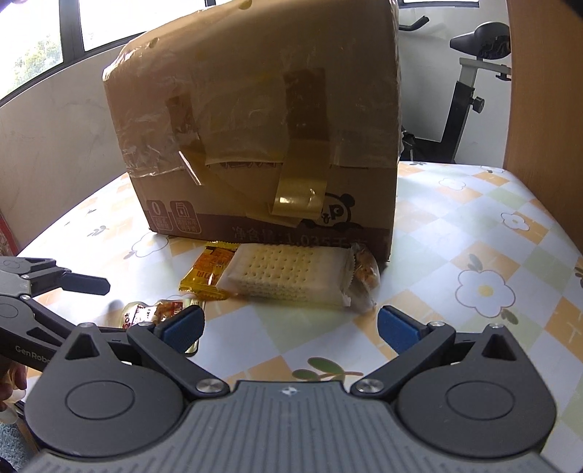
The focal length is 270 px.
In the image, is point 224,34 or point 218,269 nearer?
point 224,34

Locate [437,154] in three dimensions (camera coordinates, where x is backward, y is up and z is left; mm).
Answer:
(-845, 315, -530)

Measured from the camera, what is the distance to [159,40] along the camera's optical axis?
0.157 meters

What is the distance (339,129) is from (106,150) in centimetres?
121.1

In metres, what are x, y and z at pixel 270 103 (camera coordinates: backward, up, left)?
(-0.174, 0.097, 0.014)

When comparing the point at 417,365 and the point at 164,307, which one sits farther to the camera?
the point at 164,307

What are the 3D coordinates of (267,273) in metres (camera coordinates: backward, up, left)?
(-0.214, -0.025, 0.017)

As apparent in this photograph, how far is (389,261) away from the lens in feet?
0.758

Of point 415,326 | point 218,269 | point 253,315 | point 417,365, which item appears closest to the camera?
point 417,365

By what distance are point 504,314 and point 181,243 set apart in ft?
1.090

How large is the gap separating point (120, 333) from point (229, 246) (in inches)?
7.48

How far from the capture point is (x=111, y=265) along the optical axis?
284 mm

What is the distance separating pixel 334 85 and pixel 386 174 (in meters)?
0.072

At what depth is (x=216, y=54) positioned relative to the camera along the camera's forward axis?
0.158 meters

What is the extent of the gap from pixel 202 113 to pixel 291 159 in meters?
0.093

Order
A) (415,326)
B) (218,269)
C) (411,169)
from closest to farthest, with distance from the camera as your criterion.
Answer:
(415,326) → (218,269) → (411,169)

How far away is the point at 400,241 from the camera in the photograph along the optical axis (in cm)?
25.2

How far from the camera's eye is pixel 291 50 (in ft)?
0.476

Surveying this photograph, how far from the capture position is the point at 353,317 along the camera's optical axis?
0.189m

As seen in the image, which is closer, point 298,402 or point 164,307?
point 298,402

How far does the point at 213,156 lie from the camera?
218 millimetres

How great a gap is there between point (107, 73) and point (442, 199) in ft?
1.406

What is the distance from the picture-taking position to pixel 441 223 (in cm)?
26.4
